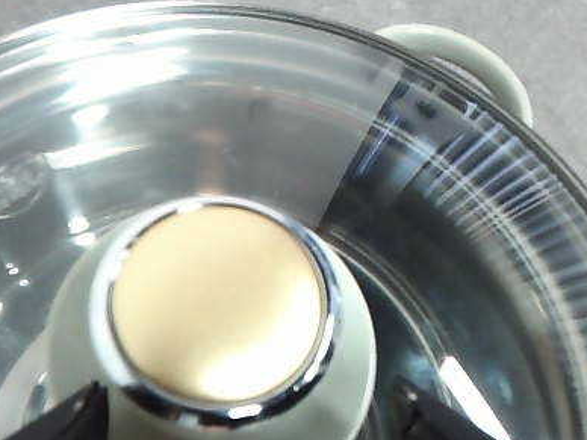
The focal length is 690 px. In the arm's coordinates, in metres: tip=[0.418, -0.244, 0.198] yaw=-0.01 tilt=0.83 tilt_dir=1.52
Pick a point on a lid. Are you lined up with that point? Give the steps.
Lid: at (478, 248)
Spot straight below the gripper: (247, 402)
Offset right in the image ≈ 0.077 m
Offset up in the image ≈ 0.068 m
Image right, in the arm's axes = (cos(yaw), sin(yaw)) = (cos(-0.01), sin(-0.01)) = (1.000, -0.010)
Image up, in the arm's axes = (-sin(yaw), cos(yaw)) = (0.010, 1.000)
Move = offset right × image right + offset up × image up = 0.077 × (1.000, -0.010) + 0.068 × (0.010, 1.000) = (0.078, 0.067) m
Target = tip + move = (0.418, -0.244) + (0.078, 0.067) = (0.496, -0.177) m
Distance to move = √(0.078² + 0.067²) = 0.103 m
Lined up (within 0.02 m)? 0.103 ≥ 0.02, so no
